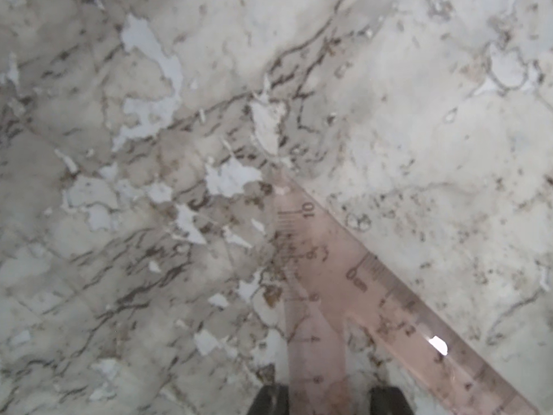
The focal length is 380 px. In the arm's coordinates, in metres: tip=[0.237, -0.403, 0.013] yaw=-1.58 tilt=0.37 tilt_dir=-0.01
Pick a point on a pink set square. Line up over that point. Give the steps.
Pink set square: pixel (308, 254)
Where the gripper would land: (327, 399)
Offset right in the picture ≈ -0.004 m
Offset up in the picture ≈ 0.036 m
Picture right, in the arm's axes = (cos(yaw), sin(yaw)) = (cos(-1.58), sin(-1.58)) = (-0.009, -1.000)
Picture up, in the arm's axes = (-sin(yaw), cos(yaw)) = (1.000, -0.009)
Move = offset right * picture right + offset up * picture up = -0.004 * (-0.009, -1.000) + 0.036 * (1.000, -0.009) = (0.036, 0.004) m
Target = tip + move = (0.237, -0.403) + (0.036, 0.004) = (0.273, -0.399) m
Distance to move = sqrt(0.036^2 + 0.004^2) = 0.036 m
Lined up already (within 0.02 m)? 0.036 >= 0.02, so no
